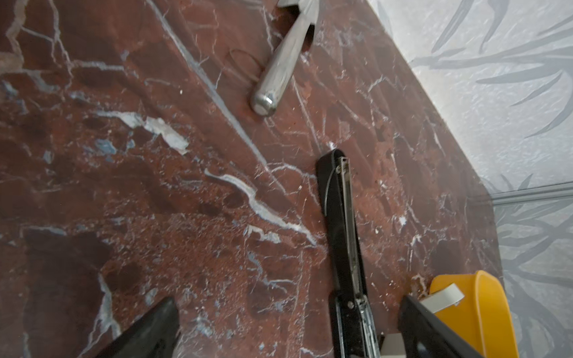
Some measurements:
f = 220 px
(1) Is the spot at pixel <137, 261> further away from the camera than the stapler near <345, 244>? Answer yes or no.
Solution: No.
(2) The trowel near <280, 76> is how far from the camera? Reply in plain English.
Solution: 20.8 cm.
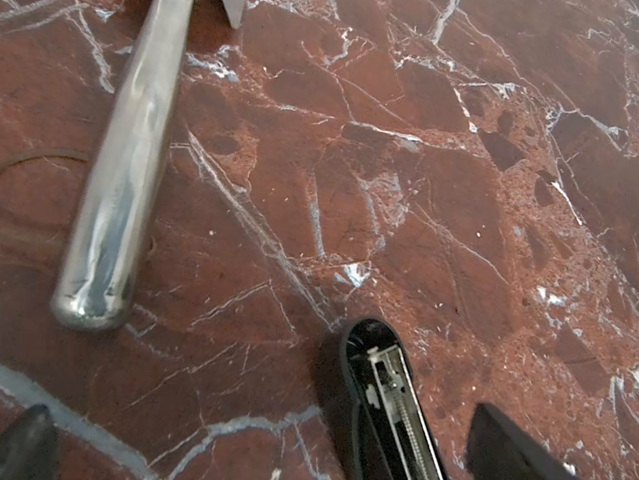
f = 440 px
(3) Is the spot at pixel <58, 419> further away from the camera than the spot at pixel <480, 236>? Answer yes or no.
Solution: No.
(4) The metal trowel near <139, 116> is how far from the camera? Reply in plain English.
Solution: 14.1 cm.
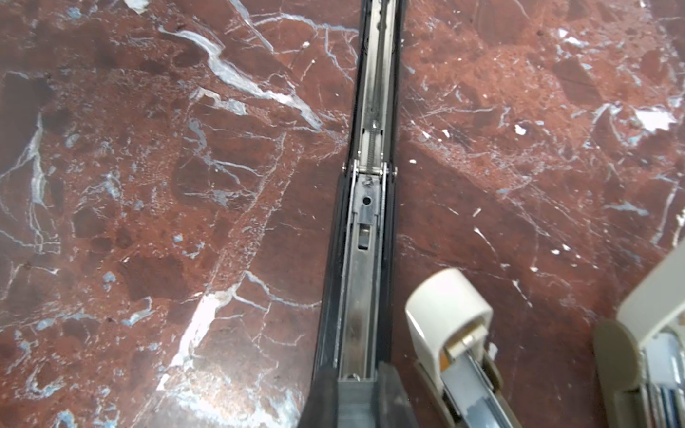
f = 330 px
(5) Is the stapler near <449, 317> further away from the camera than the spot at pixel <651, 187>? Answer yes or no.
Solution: No.
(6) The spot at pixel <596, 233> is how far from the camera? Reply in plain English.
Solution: 16.9 cm.
